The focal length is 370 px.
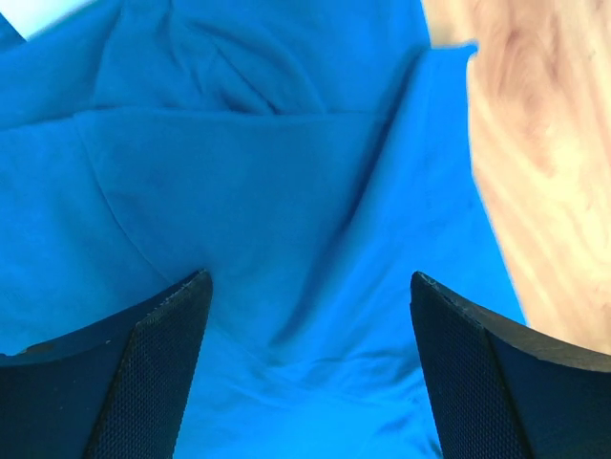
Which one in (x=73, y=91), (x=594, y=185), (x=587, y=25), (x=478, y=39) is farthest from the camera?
(x=594, y=185)

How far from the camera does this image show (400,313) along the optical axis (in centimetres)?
20.1

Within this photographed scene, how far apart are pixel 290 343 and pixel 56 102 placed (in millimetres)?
134

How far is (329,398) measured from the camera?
197 millimetres

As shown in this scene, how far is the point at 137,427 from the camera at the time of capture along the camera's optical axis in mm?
89

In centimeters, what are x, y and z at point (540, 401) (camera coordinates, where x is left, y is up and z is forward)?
(-4.0, -3.0, 6.5)

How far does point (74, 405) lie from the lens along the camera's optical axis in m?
0.065

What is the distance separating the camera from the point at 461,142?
189 millimetres

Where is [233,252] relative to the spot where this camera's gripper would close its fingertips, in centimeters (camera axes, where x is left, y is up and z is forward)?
(3.1, 1.2, 0.5)

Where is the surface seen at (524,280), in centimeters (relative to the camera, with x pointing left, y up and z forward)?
(-14.7, -3.3, 25.5)

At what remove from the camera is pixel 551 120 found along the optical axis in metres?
0.214

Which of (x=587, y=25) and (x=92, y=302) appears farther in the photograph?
(x=587, y=25)

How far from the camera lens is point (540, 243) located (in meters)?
0.249

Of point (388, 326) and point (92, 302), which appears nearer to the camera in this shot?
point (92, 302)

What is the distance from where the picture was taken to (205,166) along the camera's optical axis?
138mm

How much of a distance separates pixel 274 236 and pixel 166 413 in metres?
0.078

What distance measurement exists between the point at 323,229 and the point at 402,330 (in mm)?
81

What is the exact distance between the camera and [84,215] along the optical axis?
127 millimetres

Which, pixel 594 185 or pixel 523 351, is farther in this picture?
pixel 594 185

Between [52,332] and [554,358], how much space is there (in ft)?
0.507

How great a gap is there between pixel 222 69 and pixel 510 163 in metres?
0.166

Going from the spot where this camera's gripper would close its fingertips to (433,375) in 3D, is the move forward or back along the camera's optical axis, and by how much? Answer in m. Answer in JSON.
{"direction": "back", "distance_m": 0.028}

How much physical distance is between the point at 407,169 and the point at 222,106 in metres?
0.090

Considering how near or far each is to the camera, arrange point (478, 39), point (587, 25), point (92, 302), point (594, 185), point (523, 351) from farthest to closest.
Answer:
point (594, 185)
point (587, 25)
point (478, 39)
point (92, 302)
point (523, 351)

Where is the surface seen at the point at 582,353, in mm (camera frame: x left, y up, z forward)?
(-55, -24, 74)

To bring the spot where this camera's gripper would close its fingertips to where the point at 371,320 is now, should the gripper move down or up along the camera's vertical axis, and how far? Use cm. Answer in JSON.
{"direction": "down", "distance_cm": 2.6}

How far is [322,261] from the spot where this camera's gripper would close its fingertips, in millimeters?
27
